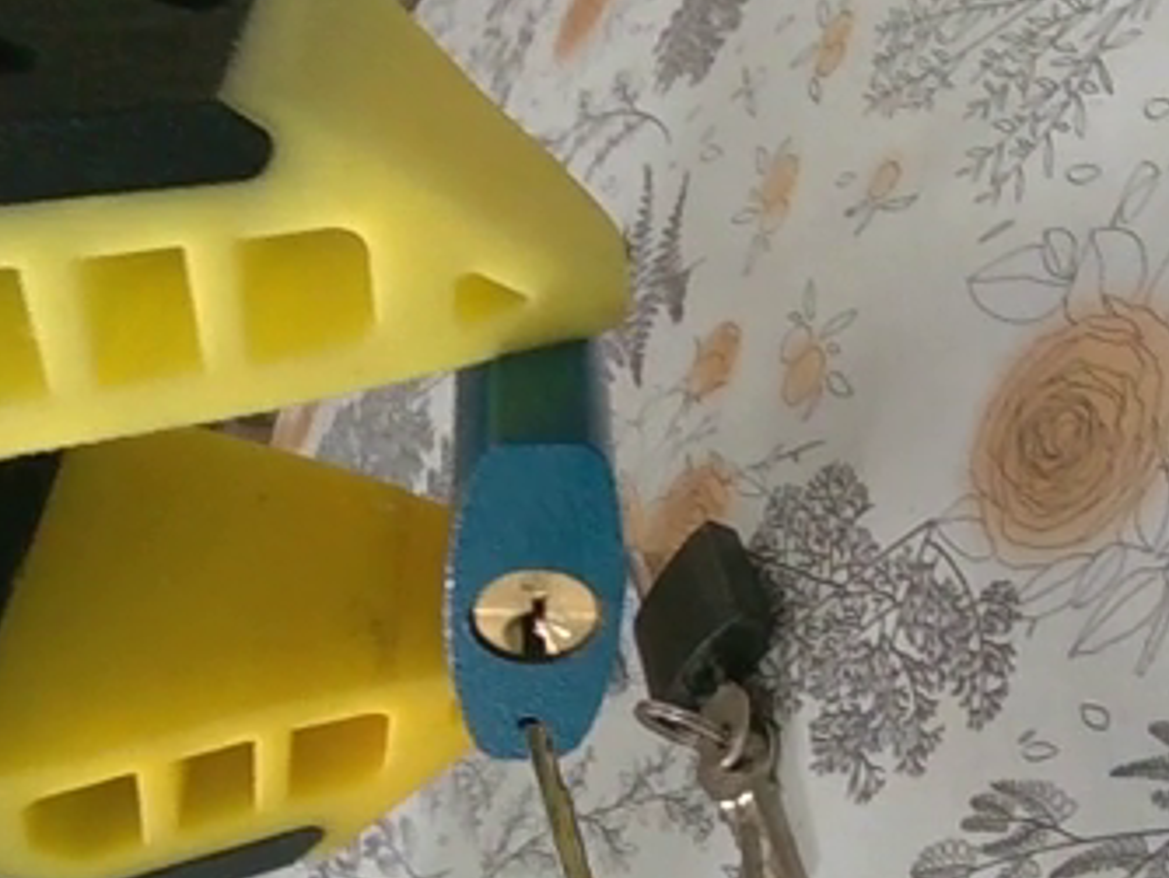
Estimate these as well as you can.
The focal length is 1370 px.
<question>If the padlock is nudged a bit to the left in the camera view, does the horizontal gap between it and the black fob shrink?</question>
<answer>No</answer>
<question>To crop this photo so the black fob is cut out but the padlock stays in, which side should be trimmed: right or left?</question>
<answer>Right</answer>
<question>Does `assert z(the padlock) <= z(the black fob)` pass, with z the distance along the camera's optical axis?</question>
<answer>Yes</answer>
